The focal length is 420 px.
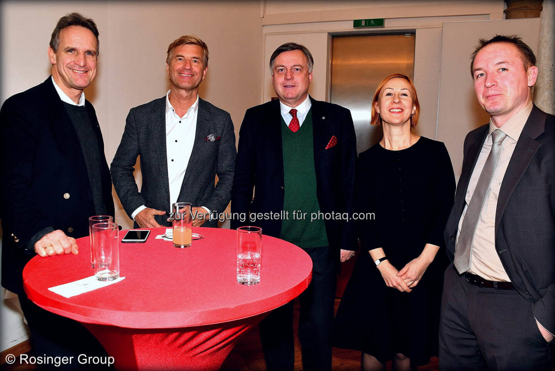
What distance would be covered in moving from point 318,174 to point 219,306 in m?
1.31

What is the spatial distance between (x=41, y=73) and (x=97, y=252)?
194 cm

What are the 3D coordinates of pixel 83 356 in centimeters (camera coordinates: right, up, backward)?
(-93, -82, -201)

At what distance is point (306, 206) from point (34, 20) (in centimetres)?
210

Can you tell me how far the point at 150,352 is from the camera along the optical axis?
4.31ft

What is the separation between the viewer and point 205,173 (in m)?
2.57

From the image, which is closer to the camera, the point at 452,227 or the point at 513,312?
the point at 513,312

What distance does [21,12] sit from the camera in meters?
2.59

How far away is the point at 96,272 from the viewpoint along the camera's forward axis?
4.54 ft

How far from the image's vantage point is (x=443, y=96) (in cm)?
498

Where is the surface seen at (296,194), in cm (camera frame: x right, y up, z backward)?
(11, -5, -237)

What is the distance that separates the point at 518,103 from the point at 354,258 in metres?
2.19

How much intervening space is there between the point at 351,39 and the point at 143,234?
15.9 ft

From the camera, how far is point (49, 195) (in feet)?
6.26

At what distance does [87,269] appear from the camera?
147 centimetres

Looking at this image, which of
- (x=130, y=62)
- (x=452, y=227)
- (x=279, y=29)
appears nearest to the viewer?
(x=452, y=227)

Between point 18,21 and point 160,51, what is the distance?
138 centimetres

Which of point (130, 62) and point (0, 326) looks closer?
point (0, 326)

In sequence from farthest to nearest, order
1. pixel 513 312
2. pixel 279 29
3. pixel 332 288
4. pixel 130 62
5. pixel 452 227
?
pixel 279 29
pixel 130 62
pixel 332 288
pixel 452 227
pixel 513 312

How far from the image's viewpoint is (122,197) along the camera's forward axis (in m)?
2.54

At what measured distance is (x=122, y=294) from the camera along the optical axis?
4.15 feet

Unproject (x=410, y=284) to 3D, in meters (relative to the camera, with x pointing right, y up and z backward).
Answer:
(0.67, -0.49, -2.09)

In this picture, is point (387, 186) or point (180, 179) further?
point (180, 179)
